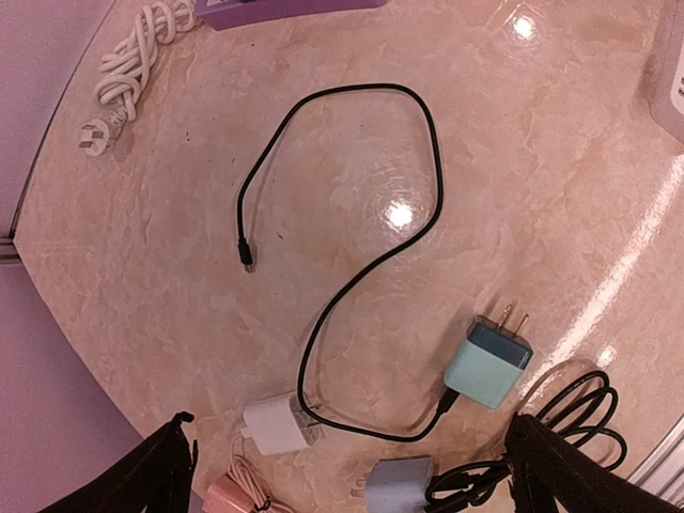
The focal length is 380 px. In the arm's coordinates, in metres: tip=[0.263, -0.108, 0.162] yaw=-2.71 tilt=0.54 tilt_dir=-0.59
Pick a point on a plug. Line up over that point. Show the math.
Plug: pixel (490, 362)
Spot straight below the gripper: (417, 331)
Gap right in the image ≈ 0.047 m
Gap up in the image ≈ -0.014 m
Image right, in the arm's axes = (cos(yaw), sin(yaw)) = (cos(-2.71), sin(-2.71)) = (-0.908, -0.418)
Image up, in the arm's axes = (-sin(yaw), cos(yaw)) = (0.418, -0.908)
Move = gap right × image right + gap up × image up = 0.047 × (-0.908, -0.418) + (-0.014) × (0.418, -0.908) = (-0.049, -0.007) m
Goal = tip + move = (0.263, -0.108) + (-0.049, -0.007) = (0.214, -0.115) m
Length of the move = √((-0.049)² + (-0.007)²) = 0.049 m
Lined up already (within 0.02 m)? 0.049 ≥ 0.02, so no
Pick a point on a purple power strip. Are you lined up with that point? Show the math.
Purple power strip: pixel (224, 15)
Spot straight below the gripper: (417, 331)
Gap right in the image ≈ -0.138 m
Gap up in the image ≈ 0.252 m
Image right, in the arm's axes = (cos(yaw), sin(yaw)) = (cos(-2.71), sin(-2.71)) = (-0.908, -0.418)
Image up, in the arm's axes = (-sin(yaw), cos(yaw)) = (0.418, -0.908)
Move = gap right × image right + gap up × image up = -0.138 × (-0.908, -0.418) + 0.252 × (0.418, -0.908) = (0.231, -0.171) m
Goal = tip + move = (0.263, -0.108) + (0.231, -0.171) = (0.494, -0.279) m
Length of the move = √(0.231² + (-0.171)²) = 0.287 m
Lined up (within 0.02 m)? 0.287 ≥ 0.02, so no
